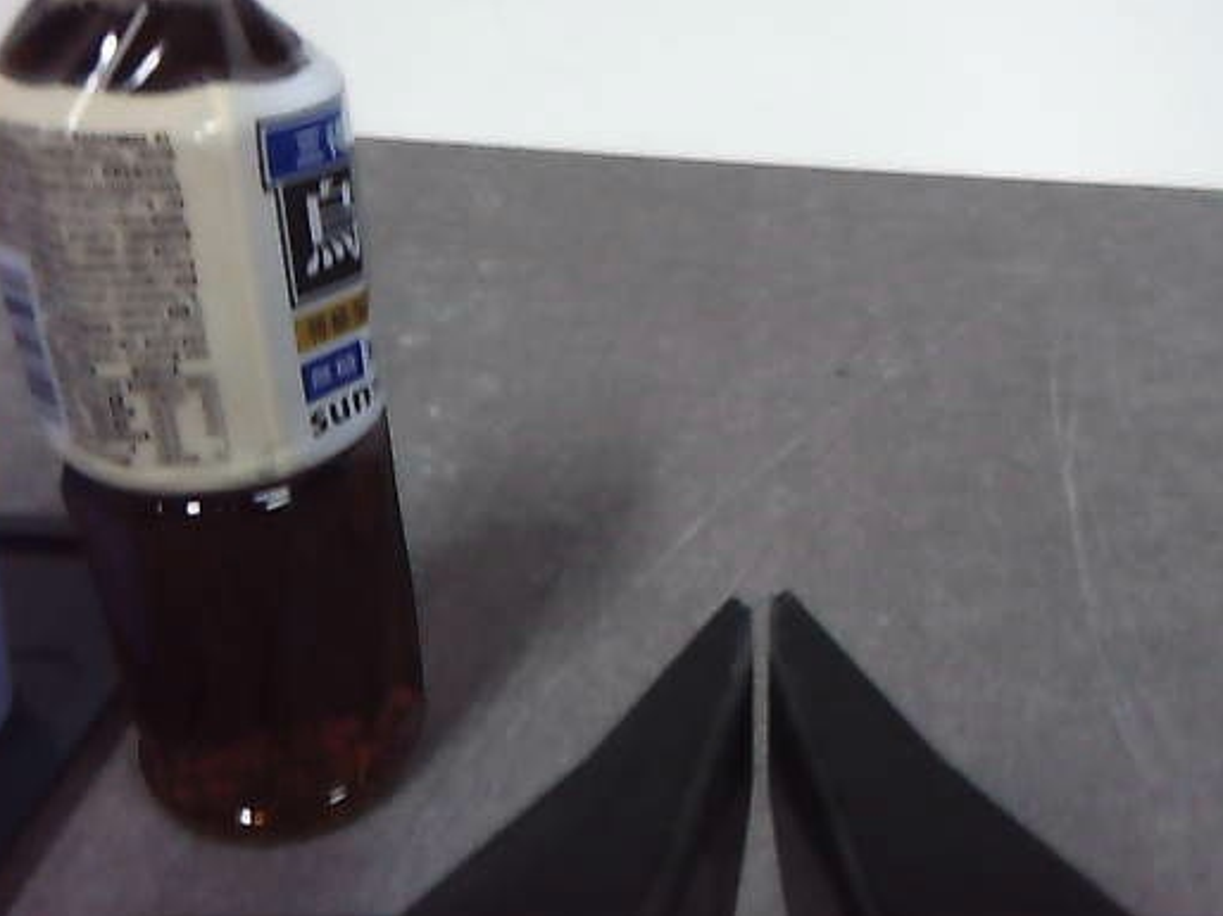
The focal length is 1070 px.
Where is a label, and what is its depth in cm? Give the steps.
Pixel: (177, 246)
Edges: (155, 97), (204, 488)
Apparent size = sqrt((204 - 155)^2 + (488 - 97)^2) = 394 px
Physical size ≈ 7.0 cm
Depth = focal length * physical size / apparent size = 1070 * 7.0 / 394 = 19.0 cm
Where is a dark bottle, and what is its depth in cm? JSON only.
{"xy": [167, 177], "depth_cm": 17.2}
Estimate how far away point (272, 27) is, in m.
0.19
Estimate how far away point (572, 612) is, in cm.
32.1
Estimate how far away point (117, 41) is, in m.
0.17
